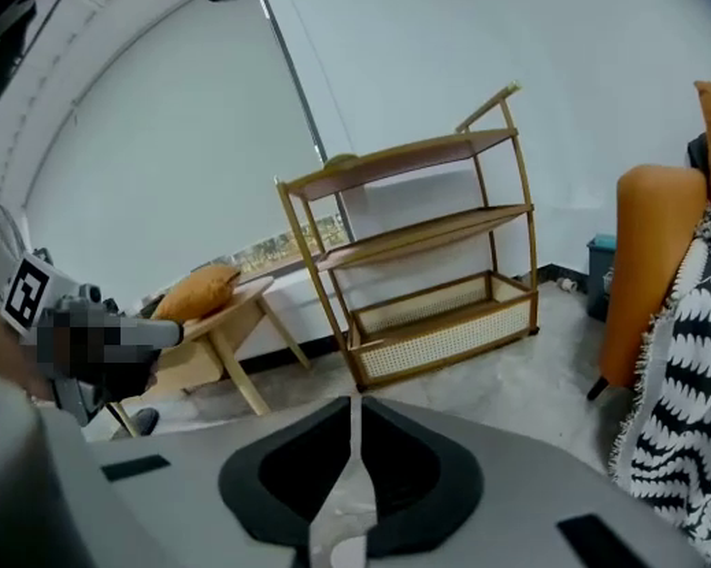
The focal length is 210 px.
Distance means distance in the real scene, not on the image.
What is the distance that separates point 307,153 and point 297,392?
1.009 metres

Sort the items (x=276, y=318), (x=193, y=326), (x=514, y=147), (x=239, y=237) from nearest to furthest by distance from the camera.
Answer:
(x=193, y=326)
(x=514, y=147)
(x=276, y=318)
(x=239, y=237)

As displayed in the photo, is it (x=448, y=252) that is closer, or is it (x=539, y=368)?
(x=539, y=368)

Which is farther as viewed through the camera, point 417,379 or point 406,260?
point 406,260

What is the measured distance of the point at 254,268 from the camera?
95.9cm

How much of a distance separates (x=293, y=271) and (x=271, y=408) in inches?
22.50

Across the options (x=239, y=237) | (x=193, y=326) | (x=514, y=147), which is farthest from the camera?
(x=239, y=237)

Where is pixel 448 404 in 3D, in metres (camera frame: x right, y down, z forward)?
(0.260, 0.330, 0.486)

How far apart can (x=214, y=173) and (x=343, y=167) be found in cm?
80.3

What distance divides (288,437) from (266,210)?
100.1cm

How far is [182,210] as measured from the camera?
33.51 inches

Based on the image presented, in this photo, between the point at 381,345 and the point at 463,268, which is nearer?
the point at 381,345

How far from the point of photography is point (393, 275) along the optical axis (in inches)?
32.54

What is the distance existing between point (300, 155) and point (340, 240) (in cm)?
43.0

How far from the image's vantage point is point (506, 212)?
46.0 centimetres

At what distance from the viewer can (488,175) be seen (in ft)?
2.316

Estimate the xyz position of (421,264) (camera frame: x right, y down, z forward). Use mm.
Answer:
(267, -80, 817)

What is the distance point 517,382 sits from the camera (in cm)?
45.7

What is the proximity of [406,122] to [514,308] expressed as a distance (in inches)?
31.79

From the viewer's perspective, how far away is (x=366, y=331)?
861mm

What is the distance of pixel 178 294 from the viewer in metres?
0.371

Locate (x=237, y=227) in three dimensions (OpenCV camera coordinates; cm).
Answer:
(-56.1, -27.6, 90.0)

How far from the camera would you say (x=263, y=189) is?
86.7 cm
